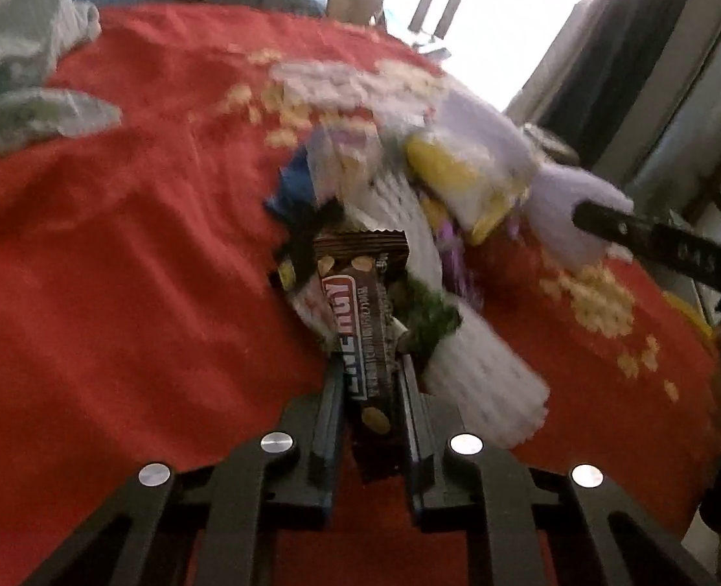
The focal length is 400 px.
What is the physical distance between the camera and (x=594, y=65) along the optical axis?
4.894ft

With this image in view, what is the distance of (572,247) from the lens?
214 mm

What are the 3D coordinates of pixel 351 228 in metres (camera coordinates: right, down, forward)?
(-0.004, -0.026, 0.158)

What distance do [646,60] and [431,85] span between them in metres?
1.861

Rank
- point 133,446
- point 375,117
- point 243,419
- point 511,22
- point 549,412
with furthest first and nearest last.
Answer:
point 511,22 > point 375,117 > point 549,412 > point 243,419 > point 133,446

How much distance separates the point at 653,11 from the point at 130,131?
2.234 meters

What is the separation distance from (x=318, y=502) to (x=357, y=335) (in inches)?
2.18

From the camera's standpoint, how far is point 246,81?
26.1 cm

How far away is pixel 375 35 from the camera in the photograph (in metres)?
0.560

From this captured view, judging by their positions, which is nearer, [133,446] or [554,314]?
[133,446]

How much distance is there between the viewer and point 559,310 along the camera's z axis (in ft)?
0.744

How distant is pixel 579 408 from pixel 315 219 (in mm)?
160

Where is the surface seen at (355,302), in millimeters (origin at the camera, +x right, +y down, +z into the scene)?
(-2, 3, 117)

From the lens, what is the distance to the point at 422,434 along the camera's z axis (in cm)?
7.9

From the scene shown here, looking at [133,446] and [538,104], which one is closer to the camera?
[133,446]

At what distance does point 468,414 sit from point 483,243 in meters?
0.098

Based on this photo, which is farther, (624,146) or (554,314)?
(624,146)

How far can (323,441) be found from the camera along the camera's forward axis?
77 millimetres

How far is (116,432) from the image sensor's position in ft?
0.346

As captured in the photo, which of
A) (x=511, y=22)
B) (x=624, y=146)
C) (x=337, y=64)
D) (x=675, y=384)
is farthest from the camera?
(x=511, y=22)

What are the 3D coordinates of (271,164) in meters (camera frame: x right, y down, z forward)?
(-0.054, -0.076, 0.227)

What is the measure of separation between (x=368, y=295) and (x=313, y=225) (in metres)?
0.057

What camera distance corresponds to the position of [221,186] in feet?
0.647
